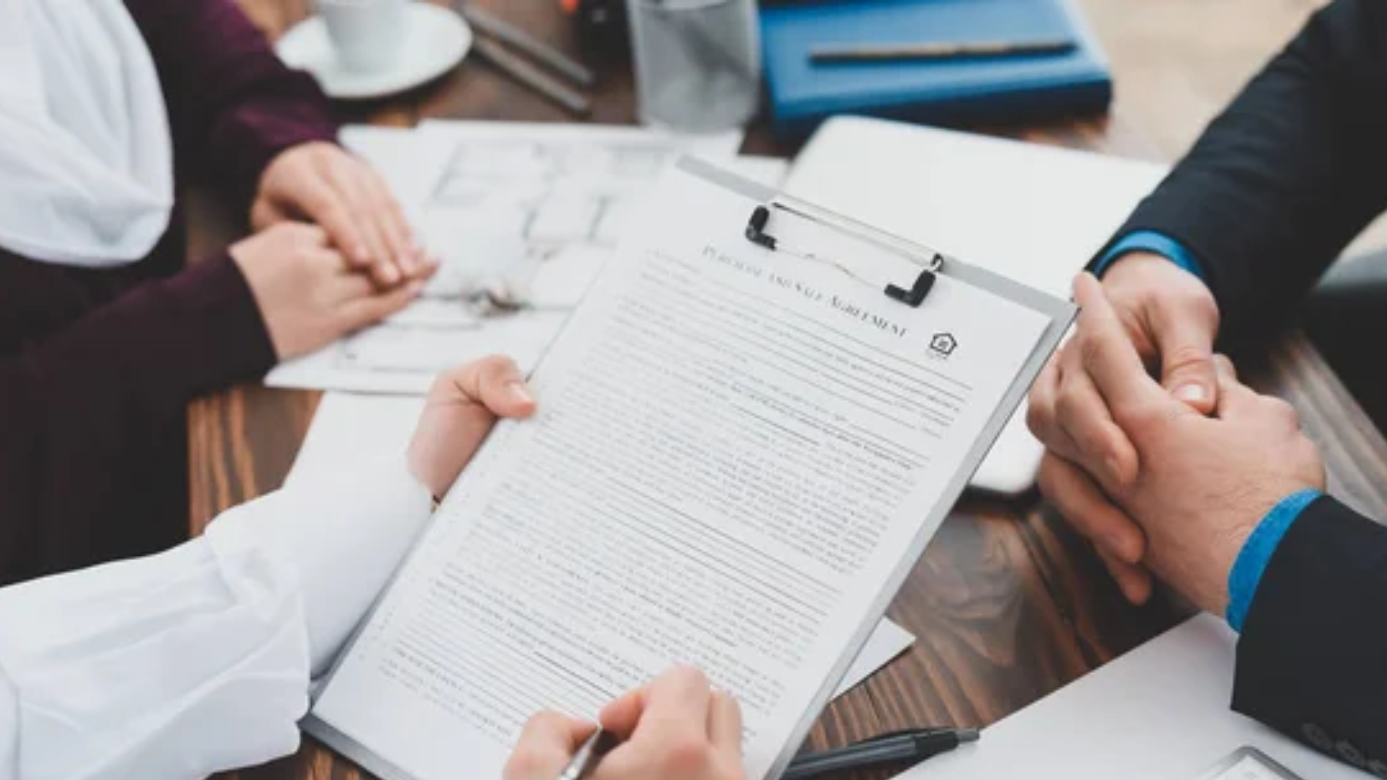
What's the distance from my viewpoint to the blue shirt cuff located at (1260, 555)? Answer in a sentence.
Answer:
It's about 82.9 cm away.
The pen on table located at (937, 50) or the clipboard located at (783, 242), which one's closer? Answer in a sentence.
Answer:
It looks like the clipboard is nearer.
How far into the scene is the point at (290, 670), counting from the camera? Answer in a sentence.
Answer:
Its depth is about 82.7 cm.
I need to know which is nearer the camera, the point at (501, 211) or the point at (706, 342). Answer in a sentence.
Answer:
The point at (706, 342) is in front.
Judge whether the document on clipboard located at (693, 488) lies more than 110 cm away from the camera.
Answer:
No
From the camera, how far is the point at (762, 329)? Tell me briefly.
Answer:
Somewhere near 84.0 cm.
